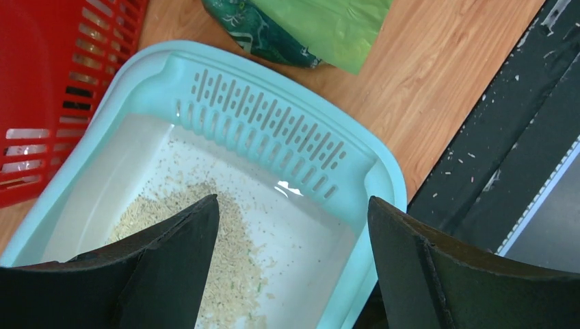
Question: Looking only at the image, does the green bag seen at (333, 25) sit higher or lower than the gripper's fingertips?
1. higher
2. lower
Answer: 1

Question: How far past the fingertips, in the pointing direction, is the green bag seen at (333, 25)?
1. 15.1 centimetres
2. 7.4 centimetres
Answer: 1

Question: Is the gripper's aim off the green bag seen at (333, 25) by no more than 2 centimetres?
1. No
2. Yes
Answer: 1

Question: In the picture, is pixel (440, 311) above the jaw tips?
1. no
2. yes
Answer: 1

